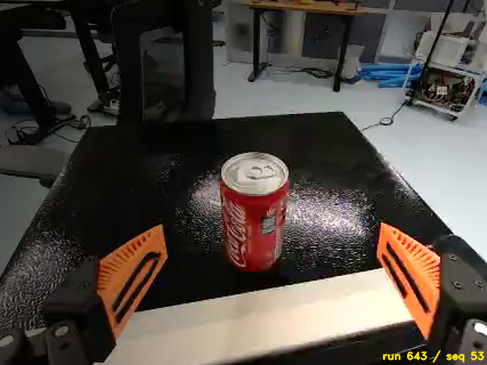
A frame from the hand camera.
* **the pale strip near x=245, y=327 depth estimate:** 9 inches
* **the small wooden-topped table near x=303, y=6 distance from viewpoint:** 94 inches
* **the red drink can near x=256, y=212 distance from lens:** 8 inches
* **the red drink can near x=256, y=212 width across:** 2 inches
